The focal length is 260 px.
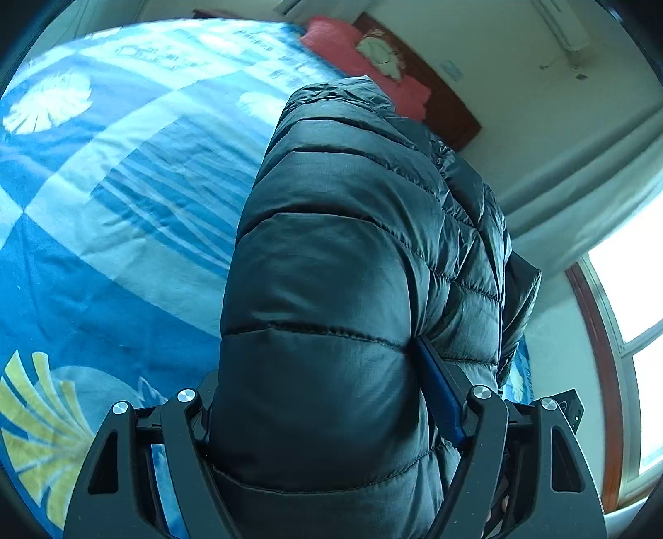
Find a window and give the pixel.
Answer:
(629, 299)

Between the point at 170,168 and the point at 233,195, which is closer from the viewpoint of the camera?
the point at 170,168

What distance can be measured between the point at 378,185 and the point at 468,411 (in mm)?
92

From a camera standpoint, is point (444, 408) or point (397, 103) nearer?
point (444, 408)

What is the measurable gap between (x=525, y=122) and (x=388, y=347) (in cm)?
184.4

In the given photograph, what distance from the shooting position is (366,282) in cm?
8.2

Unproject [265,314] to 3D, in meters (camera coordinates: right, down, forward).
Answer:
(-0.020, 0.011, 0.071)

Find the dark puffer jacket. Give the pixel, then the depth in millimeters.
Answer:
(356, 257), 84 millimeters

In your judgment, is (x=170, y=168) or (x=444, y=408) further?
(x=170, y=168)

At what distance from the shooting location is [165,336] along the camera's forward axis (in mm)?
121

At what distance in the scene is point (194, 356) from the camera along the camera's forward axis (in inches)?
5.08

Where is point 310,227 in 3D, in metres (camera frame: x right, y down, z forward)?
(-0.009, -0.017, 0.085)

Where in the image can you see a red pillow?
(357,57)

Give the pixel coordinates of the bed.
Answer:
(103,199)

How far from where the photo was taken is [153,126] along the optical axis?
15.7cm

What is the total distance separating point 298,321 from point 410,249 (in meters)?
0.057

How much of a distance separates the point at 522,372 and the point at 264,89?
934 mm

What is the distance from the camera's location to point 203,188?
17.8cm

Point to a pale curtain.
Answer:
[579, 174]

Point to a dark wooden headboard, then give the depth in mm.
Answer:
[439,104], 1302 mm

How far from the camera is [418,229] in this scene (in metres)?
0.107

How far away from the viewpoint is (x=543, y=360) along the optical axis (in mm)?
616

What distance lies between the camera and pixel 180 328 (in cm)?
12.9
